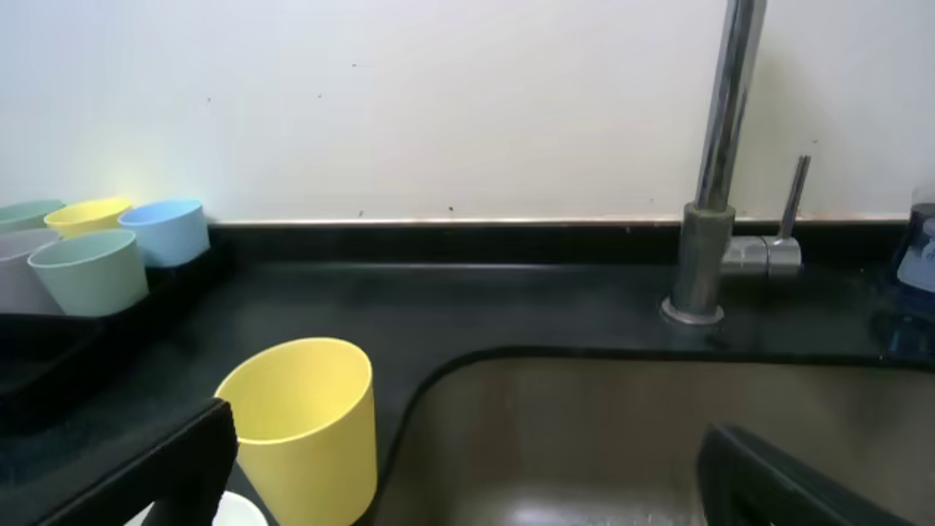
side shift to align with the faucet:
right 18.8 centimeters
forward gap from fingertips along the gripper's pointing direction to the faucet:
26.1 centimeters
